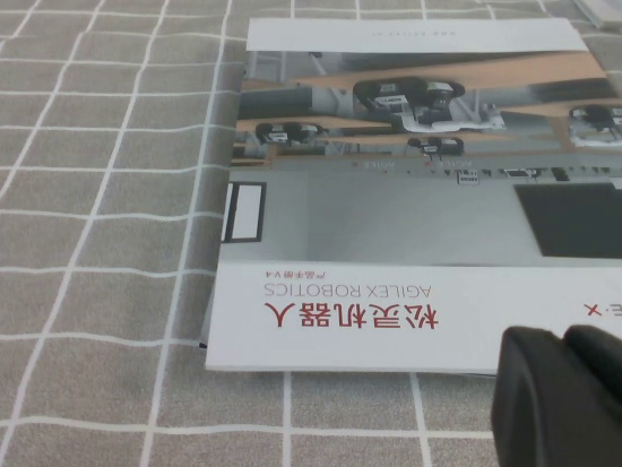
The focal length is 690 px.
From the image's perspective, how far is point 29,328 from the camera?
0.286 metres

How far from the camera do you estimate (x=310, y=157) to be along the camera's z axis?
0.340 m

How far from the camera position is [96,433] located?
248 mm

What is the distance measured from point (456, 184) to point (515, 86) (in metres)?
0.102

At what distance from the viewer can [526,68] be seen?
1.330 feet

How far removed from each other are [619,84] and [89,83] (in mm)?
328

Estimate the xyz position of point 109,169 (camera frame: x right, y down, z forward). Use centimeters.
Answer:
(-10.8, -3.4, 36.6)

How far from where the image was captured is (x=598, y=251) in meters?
0.287

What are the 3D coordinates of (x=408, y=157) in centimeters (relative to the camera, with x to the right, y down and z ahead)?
(4.8, -3.7, 33.9)

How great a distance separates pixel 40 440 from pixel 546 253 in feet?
0.684

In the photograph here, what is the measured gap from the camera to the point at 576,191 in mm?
316

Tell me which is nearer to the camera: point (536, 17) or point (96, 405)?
point (96, 405)

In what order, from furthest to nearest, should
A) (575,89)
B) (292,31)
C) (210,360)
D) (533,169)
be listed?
(292,31) > (575,89) > (533,169) > (210,360)

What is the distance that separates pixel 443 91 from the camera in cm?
38.7

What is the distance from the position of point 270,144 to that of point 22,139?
0.489 feet

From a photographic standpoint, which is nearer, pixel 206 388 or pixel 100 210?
pixel 206 388

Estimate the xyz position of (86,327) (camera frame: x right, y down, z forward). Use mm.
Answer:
(-93, 39, 285)

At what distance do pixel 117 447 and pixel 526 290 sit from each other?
16.4 centimetres

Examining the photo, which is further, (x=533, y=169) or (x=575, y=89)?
(x=575, y=89)

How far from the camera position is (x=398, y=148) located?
0.346 m

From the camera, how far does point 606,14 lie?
48.6 cm

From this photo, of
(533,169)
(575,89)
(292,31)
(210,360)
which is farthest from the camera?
(292,31)

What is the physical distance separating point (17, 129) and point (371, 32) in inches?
8.84
